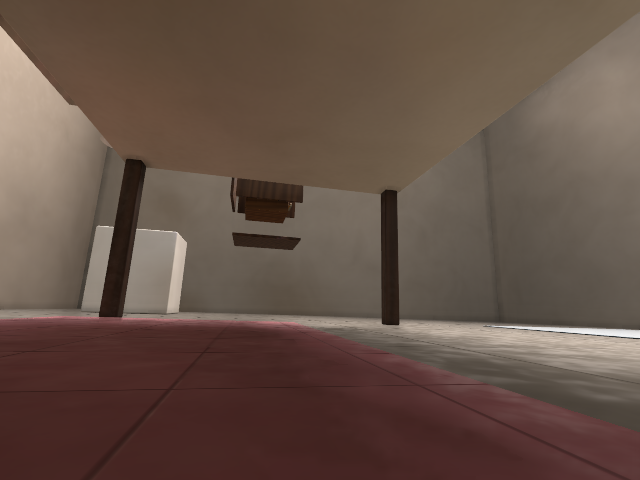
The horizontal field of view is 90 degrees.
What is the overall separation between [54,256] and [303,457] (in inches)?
110.16

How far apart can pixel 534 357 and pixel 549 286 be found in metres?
2.952

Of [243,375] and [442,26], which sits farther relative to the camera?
[442,26]

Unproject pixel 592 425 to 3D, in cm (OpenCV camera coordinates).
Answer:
(14.4, 9.8, 16.9)

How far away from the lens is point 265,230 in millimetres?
3046

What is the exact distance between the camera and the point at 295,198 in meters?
1.667

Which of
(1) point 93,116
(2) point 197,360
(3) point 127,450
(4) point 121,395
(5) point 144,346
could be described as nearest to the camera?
(3) point 127,450

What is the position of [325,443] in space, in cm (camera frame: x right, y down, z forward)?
(0.2, 8.5, 13.5)

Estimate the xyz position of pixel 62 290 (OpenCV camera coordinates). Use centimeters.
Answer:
(-189.1, 37.1, 236.2)

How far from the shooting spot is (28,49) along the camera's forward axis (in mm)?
850

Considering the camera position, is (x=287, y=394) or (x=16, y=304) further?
(x=16, y=304)

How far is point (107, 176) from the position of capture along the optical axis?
283.2cm

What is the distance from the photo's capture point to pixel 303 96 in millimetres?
930

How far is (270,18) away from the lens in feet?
2.241

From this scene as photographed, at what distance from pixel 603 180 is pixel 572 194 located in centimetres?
25.3

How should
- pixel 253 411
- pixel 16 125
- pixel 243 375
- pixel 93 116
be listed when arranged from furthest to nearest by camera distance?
pixel 16 125 > pixel 93 116 > pixel 243 375 > pixel 253 411

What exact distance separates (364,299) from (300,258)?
74.0cm

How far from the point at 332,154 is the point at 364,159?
5.33 inches

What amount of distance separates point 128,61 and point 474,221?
11.639 feet

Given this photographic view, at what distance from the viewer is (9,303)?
184.4 centimetres

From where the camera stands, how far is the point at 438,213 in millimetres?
3502

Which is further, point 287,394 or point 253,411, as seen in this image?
point 287,394

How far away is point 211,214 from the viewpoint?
2965 millimetres
